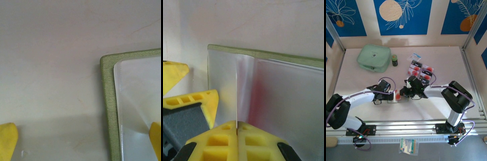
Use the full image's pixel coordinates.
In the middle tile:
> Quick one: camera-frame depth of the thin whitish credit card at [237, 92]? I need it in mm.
141 mm
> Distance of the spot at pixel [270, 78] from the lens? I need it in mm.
113 mm
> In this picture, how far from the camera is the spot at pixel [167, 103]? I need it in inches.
4.4 in
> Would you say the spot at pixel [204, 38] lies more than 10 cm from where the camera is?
Yes
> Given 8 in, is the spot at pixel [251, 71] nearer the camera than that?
Yes
